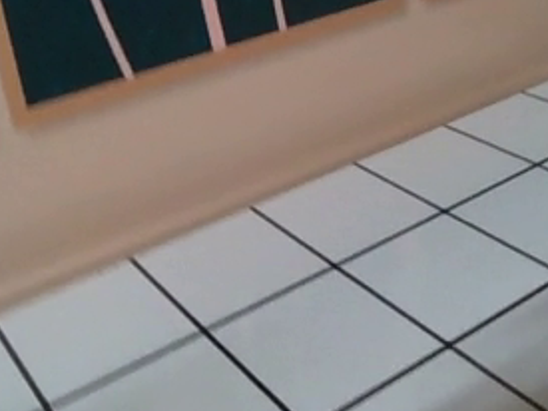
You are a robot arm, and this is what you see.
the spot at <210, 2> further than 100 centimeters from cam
no
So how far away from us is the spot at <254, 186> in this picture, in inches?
roughly 24 inches
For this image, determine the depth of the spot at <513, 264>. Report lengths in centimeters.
roughly 50 centimeters
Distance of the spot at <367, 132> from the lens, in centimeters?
roughly 67 centimeters
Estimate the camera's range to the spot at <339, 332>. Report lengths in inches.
roughly 18 inches
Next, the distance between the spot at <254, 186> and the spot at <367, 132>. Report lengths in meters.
roughly 0.12 meters
